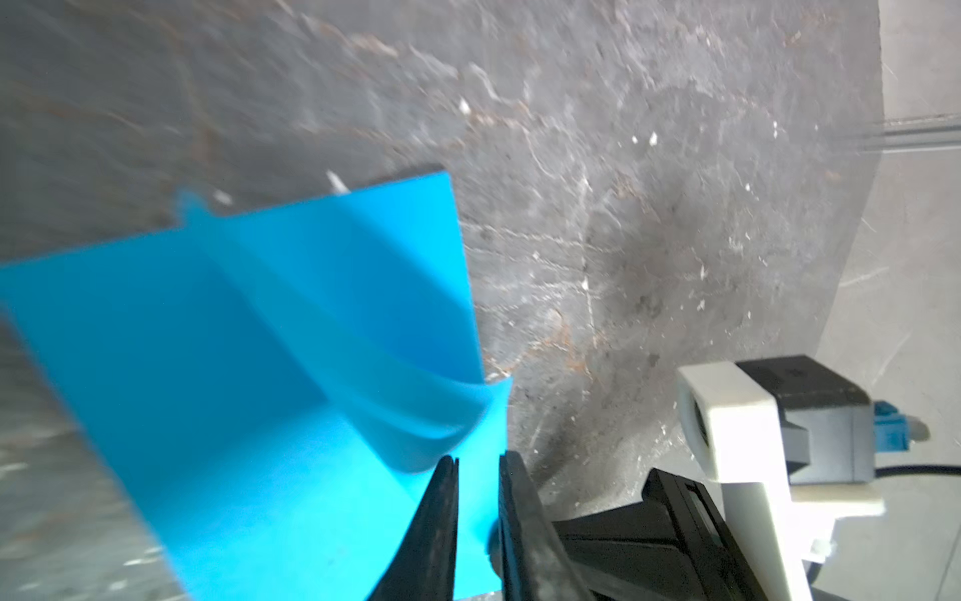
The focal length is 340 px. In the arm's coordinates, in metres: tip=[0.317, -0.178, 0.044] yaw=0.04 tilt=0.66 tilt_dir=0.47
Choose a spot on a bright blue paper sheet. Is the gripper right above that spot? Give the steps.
Bright blue paper sheet: pixel (258, 353)
Where the gripper would land: (422, 419)
Offset right in the picture ≈ -0.046 m
Offset up in the picture ≈ 0.035 m
Picture right, in the arm's axes = (cos(yaw), sin(yaw)) = (cos(0.04), sin(0.04)) = (0.999, 0.040)
Picture up, in the arm's axes = (-sin(yaw), cos(yaw)) = (-0.040, 0.999)
Move = offset right × picture right + offset up × picture up = -0.046 × (0.999, 0.040) + 0.035 × (-0.040, 0.999) = (-0.047, 0.033) m
Goal = tip + move = (0.317, -0.178) + (-0.047, 0.033) = (0.270, -0.145) m
Length of the move = √((-0.047)² + 0.033²) = 0.057 m
Lined up (within 0.02 m)? 0.057 ≥ 0.02, so no
